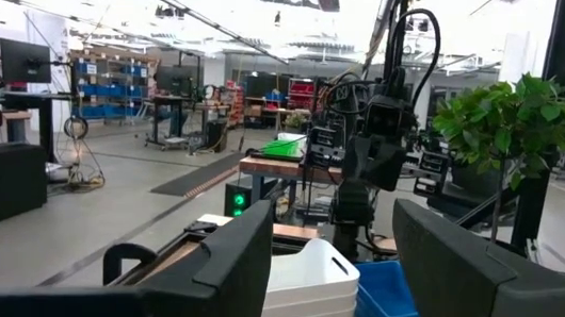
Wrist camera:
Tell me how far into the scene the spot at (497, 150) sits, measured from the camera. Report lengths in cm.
The spot at (497, 150) sits about 59.2 centimetres away.
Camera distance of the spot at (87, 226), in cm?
I'd say 285.9 centimetres.
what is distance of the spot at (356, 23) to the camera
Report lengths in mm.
5133 millimetres.
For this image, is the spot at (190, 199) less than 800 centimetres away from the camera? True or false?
true
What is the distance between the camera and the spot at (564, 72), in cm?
That's 58.1 centimetres.
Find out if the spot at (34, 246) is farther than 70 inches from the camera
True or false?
true
